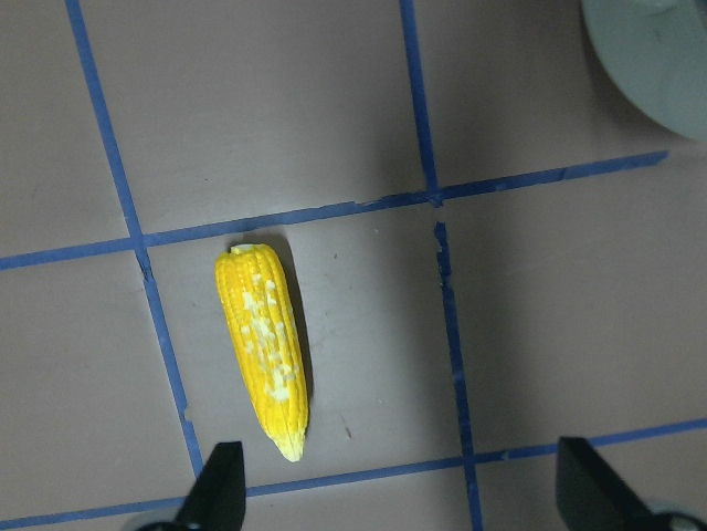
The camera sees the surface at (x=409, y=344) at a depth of 17.0 in.
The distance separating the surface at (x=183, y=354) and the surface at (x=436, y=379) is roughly 8.5 in.
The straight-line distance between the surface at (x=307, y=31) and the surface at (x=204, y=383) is 11.6 in.
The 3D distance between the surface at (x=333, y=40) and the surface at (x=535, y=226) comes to 8.3 in.
